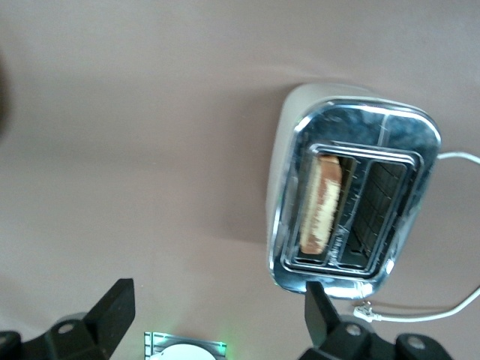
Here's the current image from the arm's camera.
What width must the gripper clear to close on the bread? I'd put it at 37 mm.
